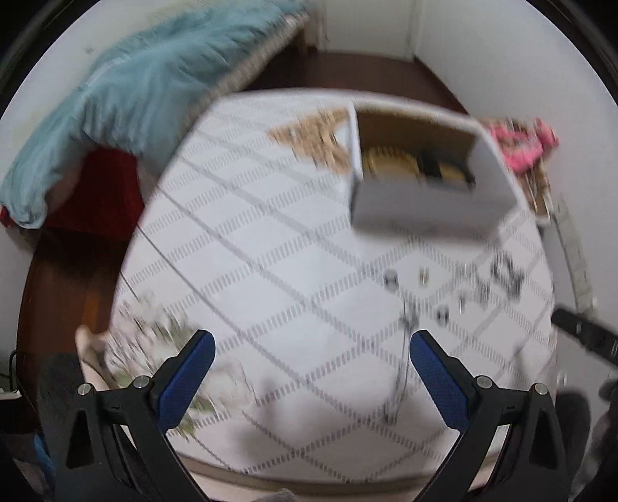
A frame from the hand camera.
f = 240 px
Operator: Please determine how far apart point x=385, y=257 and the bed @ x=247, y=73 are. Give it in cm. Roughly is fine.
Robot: Just about 66 cm.
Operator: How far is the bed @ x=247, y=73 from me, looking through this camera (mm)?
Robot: The bed @ x=247, y=73 sits about 509 mm away.
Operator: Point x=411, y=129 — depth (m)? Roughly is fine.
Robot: The depth is 0.24 m.
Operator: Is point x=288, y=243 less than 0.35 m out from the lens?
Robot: yes
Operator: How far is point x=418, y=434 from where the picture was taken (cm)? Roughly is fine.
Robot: 15 cm from the camera.
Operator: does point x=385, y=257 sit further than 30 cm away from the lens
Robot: no
